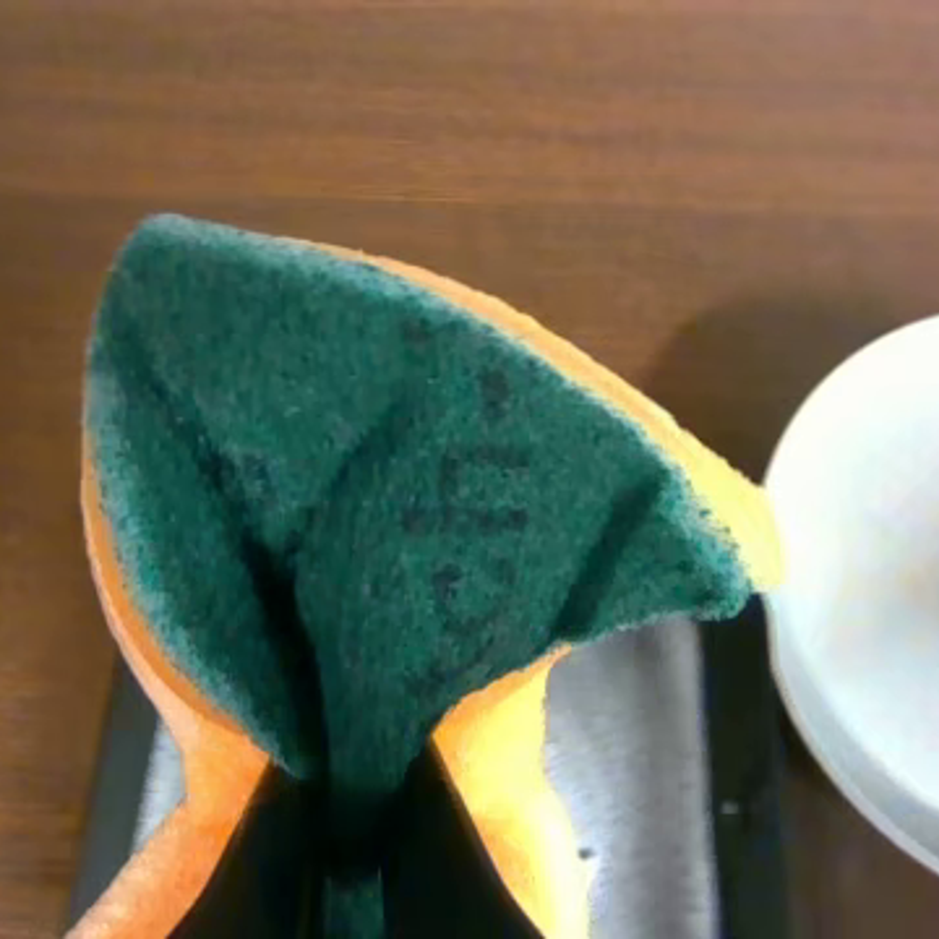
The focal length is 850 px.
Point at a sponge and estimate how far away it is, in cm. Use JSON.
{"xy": [400, 504], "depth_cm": 8.7}
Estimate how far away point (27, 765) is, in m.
0.268
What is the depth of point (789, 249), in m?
0.360
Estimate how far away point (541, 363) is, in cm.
8.7
